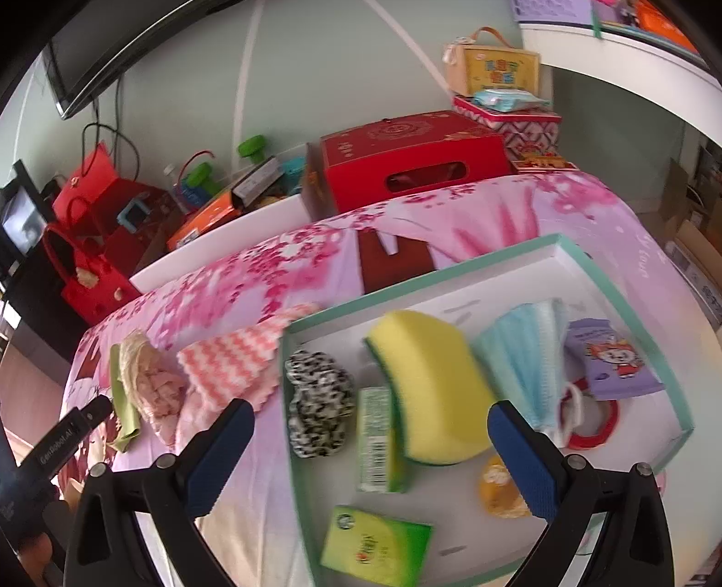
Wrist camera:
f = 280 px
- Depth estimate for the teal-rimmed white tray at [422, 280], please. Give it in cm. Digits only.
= 25
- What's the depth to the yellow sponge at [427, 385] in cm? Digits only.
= 14
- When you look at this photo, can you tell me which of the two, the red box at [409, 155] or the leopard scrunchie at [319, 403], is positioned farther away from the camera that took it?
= red box
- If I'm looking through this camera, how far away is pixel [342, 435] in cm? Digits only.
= 18
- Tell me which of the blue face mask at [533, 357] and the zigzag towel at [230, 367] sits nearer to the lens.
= blue face mask
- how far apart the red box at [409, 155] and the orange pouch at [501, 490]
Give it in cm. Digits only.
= 47
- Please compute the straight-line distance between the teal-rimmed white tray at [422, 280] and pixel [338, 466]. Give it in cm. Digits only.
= 17
